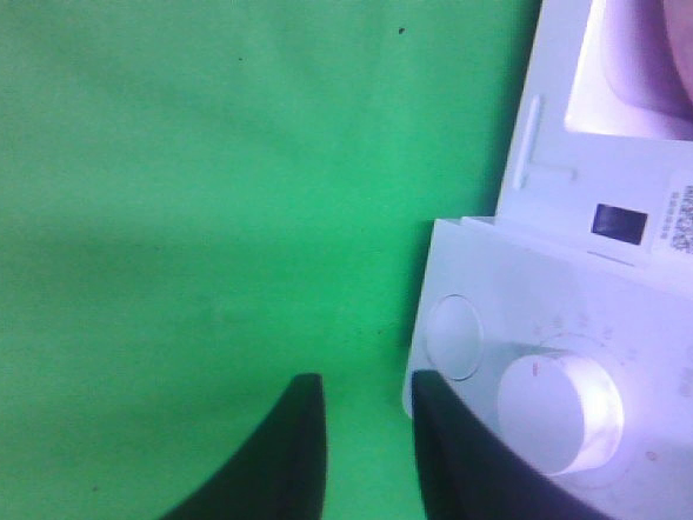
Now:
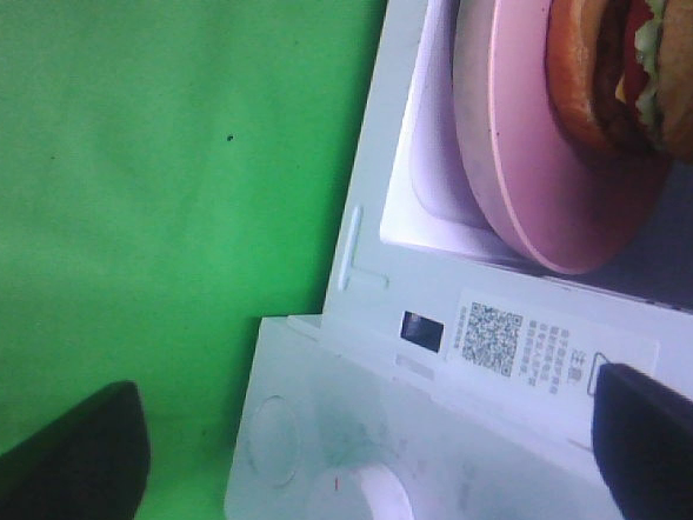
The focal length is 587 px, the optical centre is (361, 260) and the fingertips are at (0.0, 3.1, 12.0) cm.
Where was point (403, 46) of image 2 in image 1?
out of view
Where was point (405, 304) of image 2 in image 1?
[597, 196]
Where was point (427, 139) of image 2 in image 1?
[620, 14]
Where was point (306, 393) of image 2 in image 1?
[489, 289]
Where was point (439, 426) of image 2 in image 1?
[655, 313]
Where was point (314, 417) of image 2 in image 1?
[500, 312]
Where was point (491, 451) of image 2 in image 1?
out of view
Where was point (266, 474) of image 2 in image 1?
[446, 369]
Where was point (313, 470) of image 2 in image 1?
[500, 362]
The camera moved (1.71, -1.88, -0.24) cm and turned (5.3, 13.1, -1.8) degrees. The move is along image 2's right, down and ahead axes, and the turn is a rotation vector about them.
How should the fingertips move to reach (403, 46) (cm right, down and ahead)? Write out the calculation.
Match in image 1: out of view, so can't triangulate
Depth by eye ~ 26.1 cm
Right of the camera = (x - centre x) * depth / focal length = (403 - 361) * 26.1 / 587 = 1.9 cm
Down from the camera = (y - centre y) * depth / focal length = (46 - 260) * 26.1 / 587 = -9.5 cm
Offset = (right, down, depth) - fingertips = (1.9, -9.5, 26.1) - (0.0, 3.1, 12.0) = (1.9, -12.6, 14.1) cm
Between the fingers? no
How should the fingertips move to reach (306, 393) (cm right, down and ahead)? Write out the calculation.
Match in image 1: (489, 289)
Lens distortion: small
Corrected for the turn = (489, 289) rotated by (-5.3, -13.1, 1.8) degrees = (351, 345)
Disparity in y = 345 - 393 = -48 px
Pixels from centre = 345 - 260 = 85 px
Depth = (focal length * move down - pixels from centre * move ahead) / disparity = (587 * (-1.88) - 85 * (-0.24)) / (-48) = (-1103.56 - (-20.4)) / (-48) = -1083.16 / (-48) = 22.6 cm
Right of the camera = (x - centre x) * depth / focal length = (306 - 361) * 22.6 / 587 = -2.1 cm
Down from the camera = (y - centre y) * depth / focal length = (393 - 260) * 22.6 / 587 = 5.1 cm
Offset = (right, down, depth) - fingertips = (-2.1, 5.1, 22.6) - (0.0, 3.1, 12.0) = (-2.1, 2.0, 10.6) cm
Between the fingers? no
